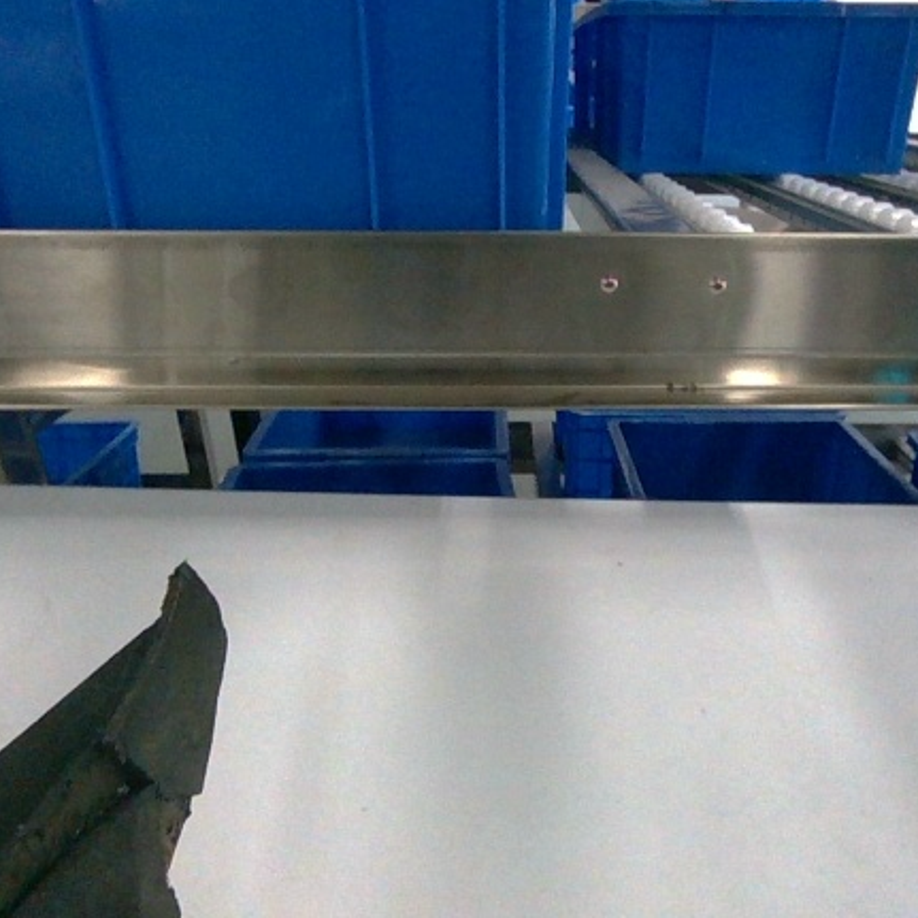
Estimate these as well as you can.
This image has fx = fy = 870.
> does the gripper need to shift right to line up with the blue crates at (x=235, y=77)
Nope.
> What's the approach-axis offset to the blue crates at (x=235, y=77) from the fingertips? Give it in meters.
0.382 meters.
